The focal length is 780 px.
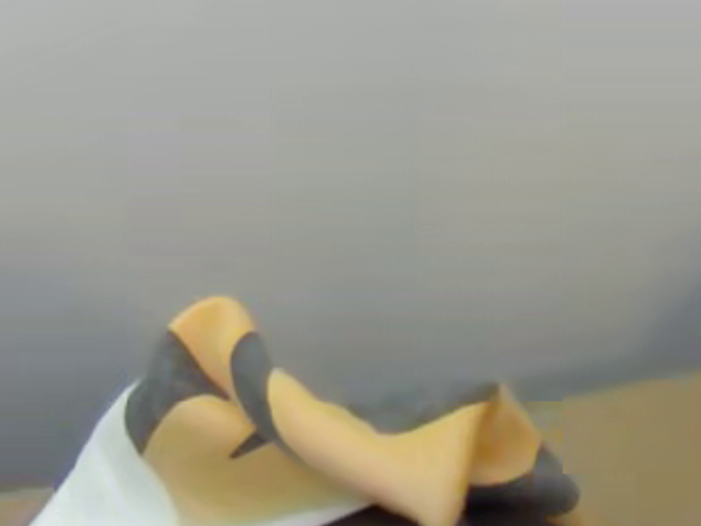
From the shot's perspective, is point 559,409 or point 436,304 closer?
point 559,409

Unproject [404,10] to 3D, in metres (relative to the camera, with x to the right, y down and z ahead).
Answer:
(0.040, -0.200, 0.594)

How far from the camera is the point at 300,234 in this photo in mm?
666

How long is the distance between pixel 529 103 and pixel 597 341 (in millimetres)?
296

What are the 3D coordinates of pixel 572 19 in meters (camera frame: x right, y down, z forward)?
(0.187, -0.213, 0.633)

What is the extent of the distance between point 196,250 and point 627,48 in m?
0.421

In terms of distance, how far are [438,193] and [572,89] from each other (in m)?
0.153

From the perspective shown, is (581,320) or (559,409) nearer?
(559,409)

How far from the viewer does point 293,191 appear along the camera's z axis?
2.117 ft

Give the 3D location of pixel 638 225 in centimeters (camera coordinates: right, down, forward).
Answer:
(29.3, -4.0, 76.2)

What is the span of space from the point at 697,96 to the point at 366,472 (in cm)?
72.9

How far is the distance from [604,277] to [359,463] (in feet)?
2.417

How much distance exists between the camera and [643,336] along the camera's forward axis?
83.6 centimetres

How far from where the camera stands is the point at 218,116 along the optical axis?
598 mm

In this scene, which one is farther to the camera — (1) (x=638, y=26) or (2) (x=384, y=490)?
(1) (x=638, y=26)

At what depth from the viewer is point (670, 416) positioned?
65.5cm

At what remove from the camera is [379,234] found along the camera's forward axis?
2.252 ft

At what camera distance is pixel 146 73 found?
0.565m

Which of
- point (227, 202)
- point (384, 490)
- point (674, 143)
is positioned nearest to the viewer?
point (384, 490)

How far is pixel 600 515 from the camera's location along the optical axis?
552mm

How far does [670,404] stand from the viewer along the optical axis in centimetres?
67.0

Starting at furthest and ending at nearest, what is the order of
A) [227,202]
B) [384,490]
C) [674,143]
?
1. [674,143]
2. [227,202]
3. [384,490]

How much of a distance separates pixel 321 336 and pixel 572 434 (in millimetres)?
244
